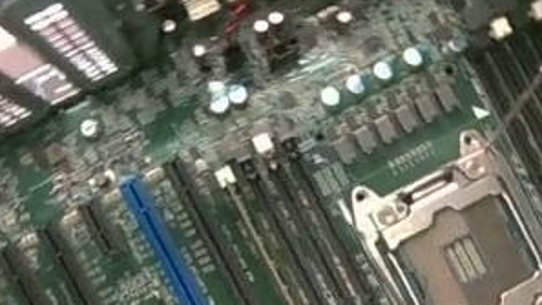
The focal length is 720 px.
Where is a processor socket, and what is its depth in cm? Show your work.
Location: (457, 240)
Edges: (392, 296), (537, 222)
Size in the image = √((537 − 392)² + (296 − 222)²) = 163 px
Actual size ≈ 7.4 cm
Distance from the camera = focal length × actual size ÷ size in the image = 720 × 7.4 ÷ 163 = 32.7 cm
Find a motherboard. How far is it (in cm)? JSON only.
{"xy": [360, 229], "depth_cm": 32.3}
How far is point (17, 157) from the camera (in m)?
0.31
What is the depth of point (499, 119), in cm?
32.8
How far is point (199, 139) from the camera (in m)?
0.32
